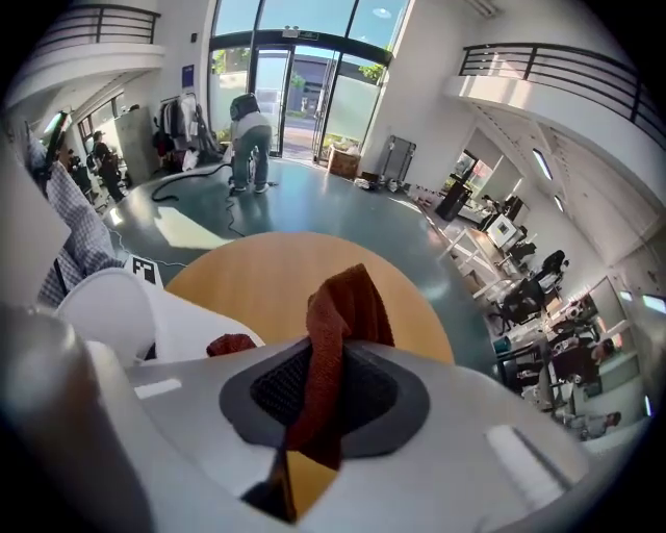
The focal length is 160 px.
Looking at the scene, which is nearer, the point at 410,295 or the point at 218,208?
the point at 410,295

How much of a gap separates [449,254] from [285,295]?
109.56 inches

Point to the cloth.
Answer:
(338, 311)

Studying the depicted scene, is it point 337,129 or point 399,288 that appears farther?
point 337,129

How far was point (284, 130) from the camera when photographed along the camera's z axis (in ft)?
8.83

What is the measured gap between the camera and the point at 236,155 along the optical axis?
5.206 feet

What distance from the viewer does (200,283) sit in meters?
0.40

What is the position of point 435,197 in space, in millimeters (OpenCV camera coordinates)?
(2655, -1648, 3403)

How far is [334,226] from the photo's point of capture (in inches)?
77.39

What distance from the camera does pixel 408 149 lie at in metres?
2.63

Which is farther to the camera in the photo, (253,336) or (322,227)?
(322,227)

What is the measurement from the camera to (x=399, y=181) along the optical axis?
3.12m

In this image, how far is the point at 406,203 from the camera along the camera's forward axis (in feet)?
9.83

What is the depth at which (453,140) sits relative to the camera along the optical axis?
2333 mm

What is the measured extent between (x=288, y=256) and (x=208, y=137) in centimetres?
370.5

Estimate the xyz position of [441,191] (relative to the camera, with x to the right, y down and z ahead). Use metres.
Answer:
(2.859, -1.837, 3.367)

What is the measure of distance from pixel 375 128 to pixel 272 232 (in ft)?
10.67

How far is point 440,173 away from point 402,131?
140.3 centimetres
